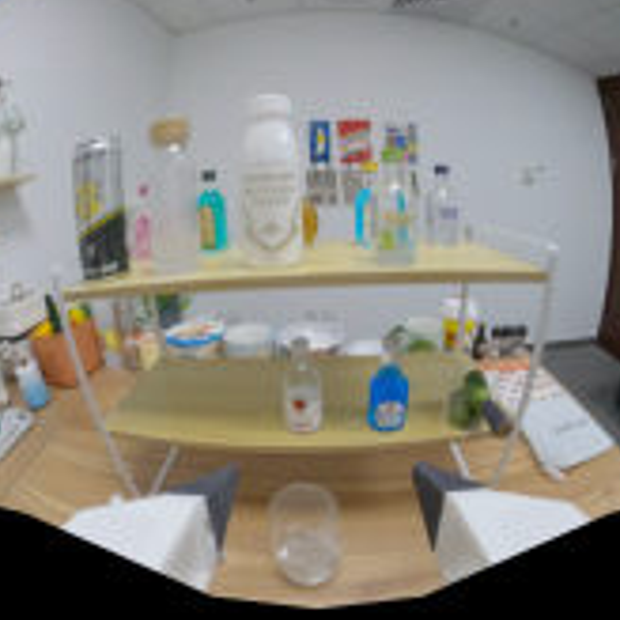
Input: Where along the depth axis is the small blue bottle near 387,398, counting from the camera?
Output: 30.2cm
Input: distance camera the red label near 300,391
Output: 30.4cm
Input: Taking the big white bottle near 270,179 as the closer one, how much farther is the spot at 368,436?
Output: 6.8cm
